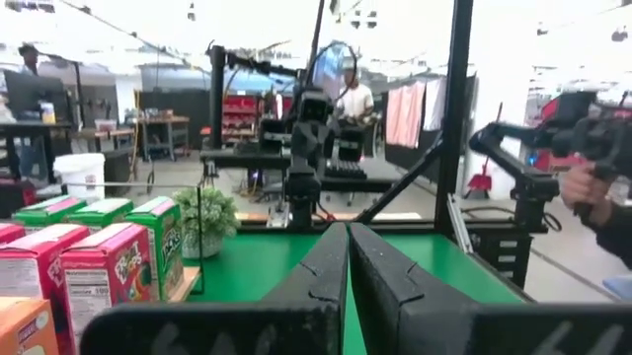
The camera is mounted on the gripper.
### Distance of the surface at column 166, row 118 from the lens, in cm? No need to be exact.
Roughly 523 cm from the viewpoint.

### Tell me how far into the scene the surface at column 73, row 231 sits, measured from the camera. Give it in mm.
It's 319 mm away.

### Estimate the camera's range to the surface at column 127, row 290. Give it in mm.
Depth: 301 mm.

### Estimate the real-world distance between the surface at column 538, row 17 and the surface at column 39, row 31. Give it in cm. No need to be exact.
Estimated: 663 cm.

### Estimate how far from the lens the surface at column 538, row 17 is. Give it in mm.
Around 4045 mm.

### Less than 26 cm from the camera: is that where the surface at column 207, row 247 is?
nope

